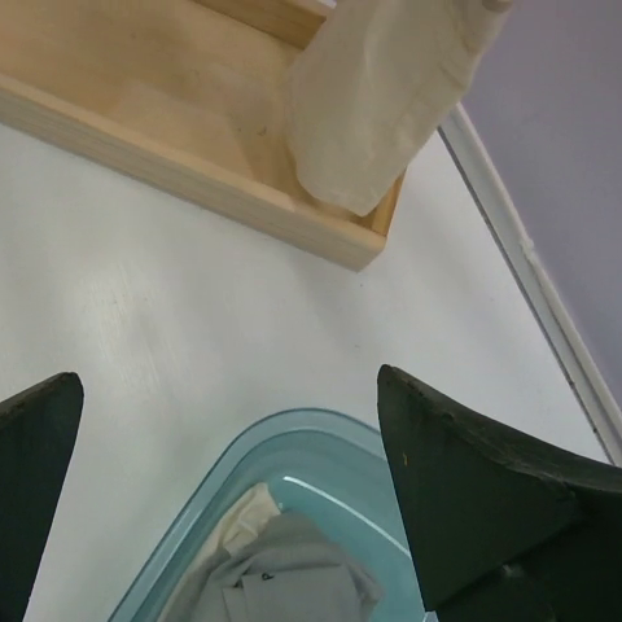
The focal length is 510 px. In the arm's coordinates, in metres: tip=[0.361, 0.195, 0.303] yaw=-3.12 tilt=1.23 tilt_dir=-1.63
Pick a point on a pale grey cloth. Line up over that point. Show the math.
Pale grey cloth: pixel (290, 575)
Going straight down, the gripper lands at: (162, 456)
Error right in the picture ≈ 0.085 m
Error up in the picture ≈ -0.082 m
Picture right, in the arm's axes = (cos(yaw), sin(yaw)) = (cos(-3.12), sin(-3.12)) = (-1.000, -0.022)
Picture up, in the arm's axes = (-sin(yaw), cos(yaw)) = (0.022, -1.000)
Move = error right × picture right + error up × picture up = 0.085 × (-1.000, -0.022) + (-0.082) × (0.022, -1.000) = (-0.087, 0.080) m
Goal = tip + move = (0.361, 0.195) + (-0.087, 0.080) = (0.274, 0.275) m
Length of the move = √((-0.087)² + 0.080²) = 0.118 m
Lined up before the move (within 0.02 m)? 0.118 ≥ 0.02, so no
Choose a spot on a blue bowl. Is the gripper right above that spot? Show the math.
Blue bowl: pixel (319, 460)
Going straight down, the gripper lands at: (162, 456)
Error right in the picture ≈ 0.112 m
Error up in the picture ≈ -0.005 m
Picture right, in the arm's axes = (cos(yaw), sin(yaw)) = (cos(-3.12), sin(-3.12)) = (-1.000, -0.022)
Picture up, in the arm's axes = (-sin(yaw), cos(yaw)) = (0.022, -1.000)
Move = error right × picture right + error up × picture up = 0.112 × (-1.000, -0.022) + (-0.005) × (0.022, -1.000) = (-0.112, 0.003) m
Goal = tip + move = (0.361, 0.195) + (-0.112, 0.003) = (0.249, 0.198) m
Length of the move = √((-0.112)² + 0.003²) = 0.112 m
Lined up (within 0.02 m)? 0.112 ≥ 0.02, so no
